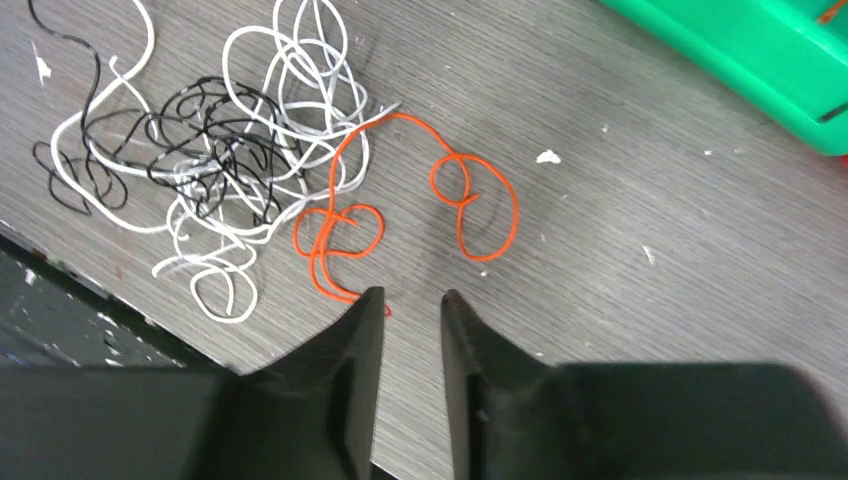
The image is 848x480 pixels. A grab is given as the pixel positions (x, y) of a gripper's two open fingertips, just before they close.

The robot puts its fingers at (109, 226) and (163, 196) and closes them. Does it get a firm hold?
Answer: Yes

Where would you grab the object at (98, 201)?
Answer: [[90, 188], [140, 172]]

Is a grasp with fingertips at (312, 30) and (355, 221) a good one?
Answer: Yes

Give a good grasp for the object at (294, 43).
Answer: [[223, 102], [406, 107]]

